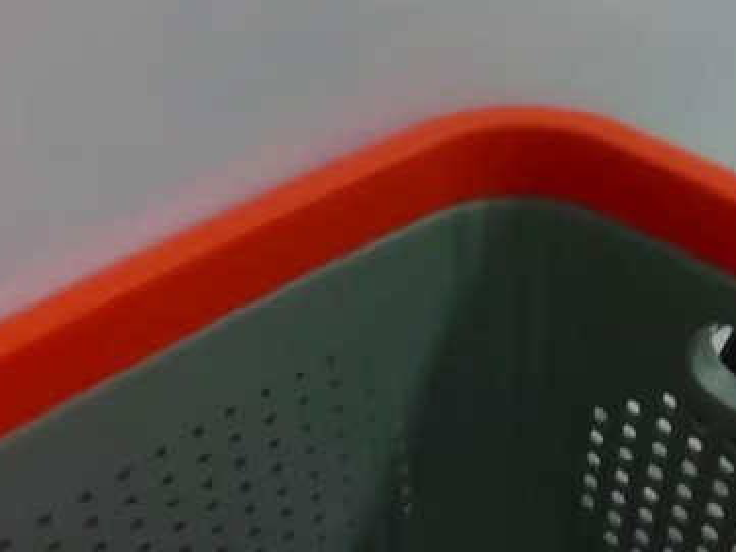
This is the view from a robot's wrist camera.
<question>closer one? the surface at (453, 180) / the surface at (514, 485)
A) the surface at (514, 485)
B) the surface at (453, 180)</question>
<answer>B</answer>
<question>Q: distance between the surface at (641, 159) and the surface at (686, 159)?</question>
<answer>1.1 cm</answer>
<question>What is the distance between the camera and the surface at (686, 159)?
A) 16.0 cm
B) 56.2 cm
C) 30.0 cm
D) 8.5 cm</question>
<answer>C</answer>
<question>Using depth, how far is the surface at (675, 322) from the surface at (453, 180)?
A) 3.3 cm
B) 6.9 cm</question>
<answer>B</answer>
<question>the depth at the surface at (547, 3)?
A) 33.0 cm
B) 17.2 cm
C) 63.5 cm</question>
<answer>A</answer>
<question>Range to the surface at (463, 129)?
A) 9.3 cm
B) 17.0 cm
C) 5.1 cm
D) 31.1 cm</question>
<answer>D</answer>
